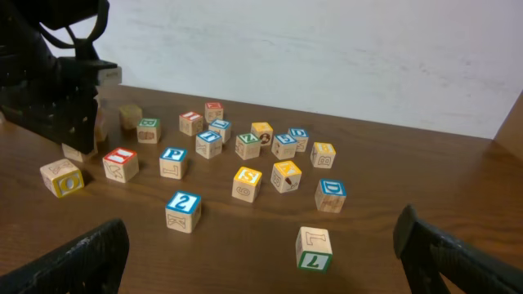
If you were moving the block near (x=62, y=178) instead, would you move it left or right, as the camera sees it, to put it dead centre?
Answer:
Right.
When the block near (x=62, y=178) and the cube near (x=313, y=241) are slid together sideways, which edge of the cube near (x=313, y=241) makes contact, left or right?
Answer:
Left.
